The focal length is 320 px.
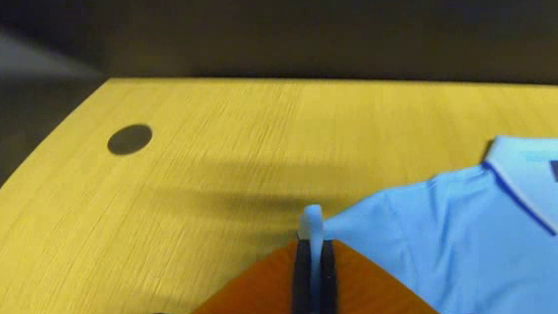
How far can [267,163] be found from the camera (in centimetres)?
26.0

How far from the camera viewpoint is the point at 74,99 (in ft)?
1.31

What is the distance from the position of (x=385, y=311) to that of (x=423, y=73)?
0.30 meters

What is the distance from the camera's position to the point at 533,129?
0.803ft

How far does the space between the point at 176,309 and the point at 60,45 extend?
15.22 inches

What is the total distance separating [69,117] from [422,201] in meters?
0.41

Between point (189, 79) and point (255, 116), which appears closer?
point (255, 116)

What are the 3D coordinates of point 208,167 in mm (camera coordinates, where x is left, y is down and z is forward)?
(59, 11, 260)

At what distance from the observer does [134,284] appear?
0.18m

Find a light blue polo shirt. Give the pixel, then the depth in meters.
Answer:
(519,253), 0.172 meters

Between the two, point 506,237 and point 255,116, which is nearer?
point 506,237

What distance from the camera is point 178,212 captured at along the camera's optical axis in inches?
8.94

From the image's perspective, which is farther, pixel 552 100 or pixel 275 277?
pixel 552 100

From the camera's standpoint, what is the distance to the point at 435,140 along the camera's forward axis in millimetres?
258

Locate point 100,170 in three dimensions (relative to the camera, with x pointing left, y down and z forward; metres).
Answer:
(0.167, 0.021, 0.265)

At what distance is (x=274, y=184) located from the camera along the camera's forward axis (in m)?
0.24

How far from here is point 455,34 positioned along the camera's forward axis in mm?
252

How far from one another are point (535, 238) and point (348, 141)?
18.5 centimetres

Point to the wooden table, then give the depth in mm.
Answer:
(161, 206), 232 mm
